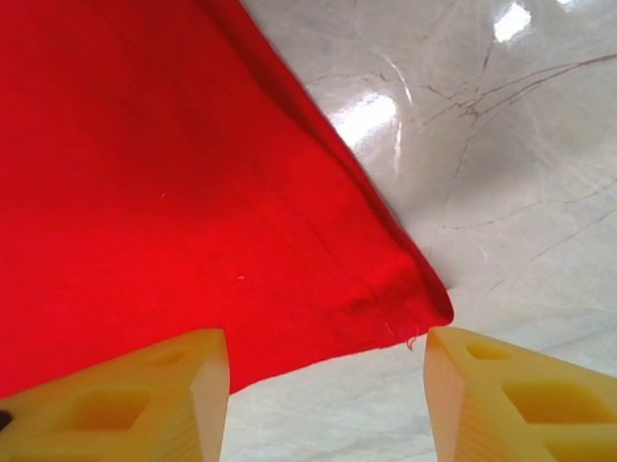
**Question:** What left-right and up-down translation of the end effector aligns it with the red cloth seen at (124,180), leaving depth alone? Report lengths in mm. Roughly is fine. Use signs: + is left and down.
**Answer:** (+40, -23)

**Question:** How far ahead of the fingertips is the red cloth, measured along the gripper's pointing direction? Report lengths in mm. Roughly is fine.
**Answer:** 23

